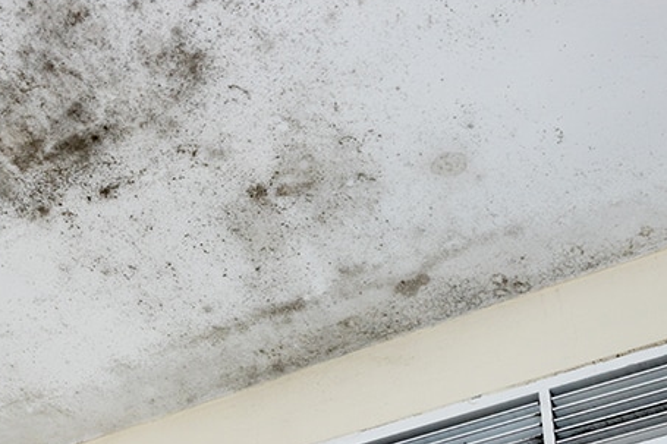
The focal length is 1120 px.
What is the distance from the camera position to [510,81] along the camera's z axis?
8.08ft

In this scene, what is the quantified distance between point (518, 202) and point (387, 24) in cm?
55

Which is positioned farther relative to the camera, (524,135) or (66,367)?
(66,367)

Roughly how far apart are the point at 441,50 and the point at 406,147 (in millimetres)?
248

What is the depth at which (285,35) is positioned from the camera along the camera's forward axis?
240cm

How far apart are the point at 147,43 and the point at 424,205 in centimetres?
74

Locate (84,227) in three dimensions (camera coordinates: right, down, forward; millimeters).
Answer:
(-609, 14, 2711)

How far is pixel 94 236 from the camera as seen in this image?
2.73m

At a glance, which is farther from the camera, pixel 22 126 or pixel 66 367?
pixel 66 367

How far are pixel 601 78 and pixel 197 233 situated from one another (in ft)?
3.27

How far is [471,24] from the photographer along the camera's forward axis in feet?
7.83

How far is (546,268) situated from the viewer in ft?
9.09

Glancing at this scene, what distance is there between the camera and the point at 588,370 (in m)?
2.56

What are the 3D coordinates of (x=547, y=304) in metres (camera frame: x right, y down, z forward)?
(0.52, 0.20, 2.77)

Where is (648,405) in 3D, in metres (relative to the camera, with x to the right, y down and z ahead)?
(0.67, 0.39, 2.42)

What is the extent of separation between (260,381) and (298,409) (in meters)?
0.17

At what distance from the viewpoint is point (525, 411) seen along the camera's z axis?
8.49 feet

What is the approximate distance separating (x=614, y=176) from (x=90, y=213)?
1230mm

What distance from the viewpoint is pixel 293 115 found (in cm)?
252

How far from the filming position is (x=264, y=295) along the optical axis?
111 inches
